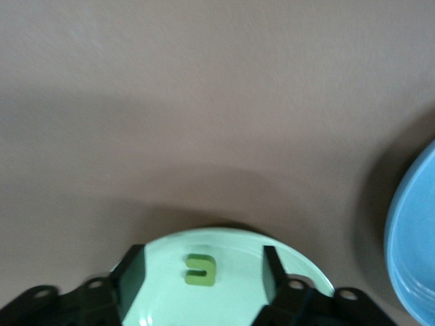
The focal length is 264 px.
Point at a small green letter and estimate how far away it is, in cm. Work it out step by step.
Pixel: (201, 268)
Edges: (199, 285), (202, 254)
Size in the image = √((202 - 199)² + (285 - 254)²) = 31 px
Actual size ≈ 2.5 cm
Distance from the camera = focal length × actual size / size in the image = 264 × 2.5 / 31 = 21.3 cm
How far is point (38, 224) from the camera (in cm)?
20.6
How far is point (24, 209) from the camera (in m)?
0.203
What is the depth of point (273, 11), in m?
0.167
